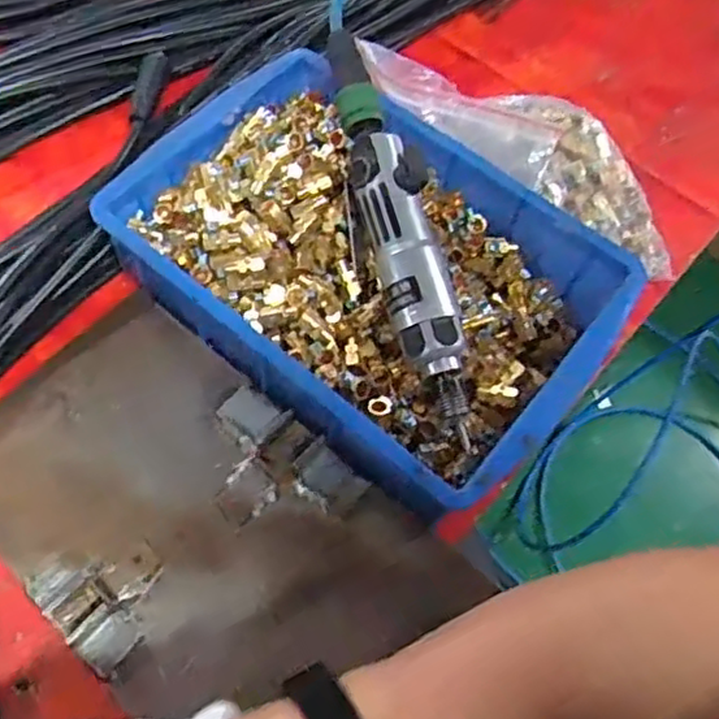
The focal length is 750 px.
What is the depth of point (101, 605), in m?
0.407
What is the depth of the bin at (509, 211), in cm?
48.6
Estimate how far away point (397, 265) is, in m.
0.443
